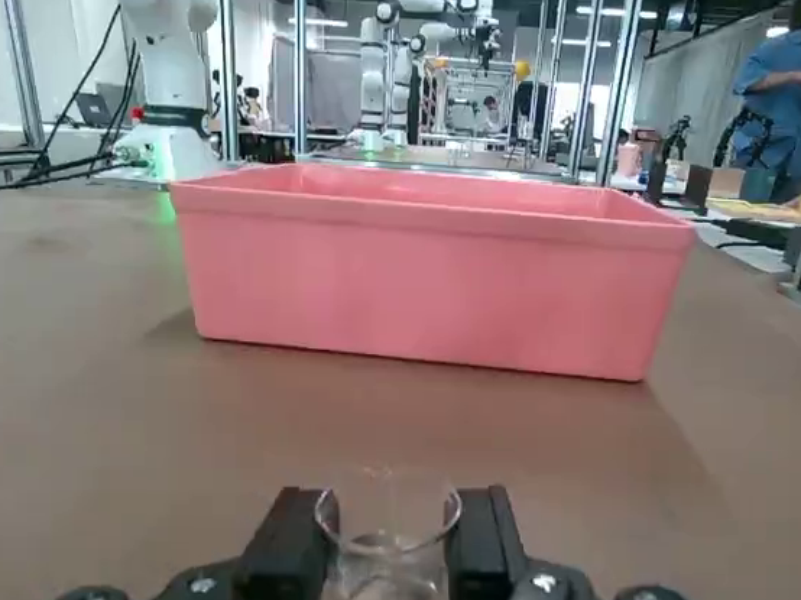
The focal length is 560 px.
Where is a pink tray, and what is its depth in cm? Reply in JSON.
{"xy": [532, 276], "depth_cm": 33.2}
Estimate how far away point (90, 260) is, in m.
0.544
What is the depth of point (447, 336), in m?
0.355
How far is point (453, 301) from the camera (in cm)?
34.4
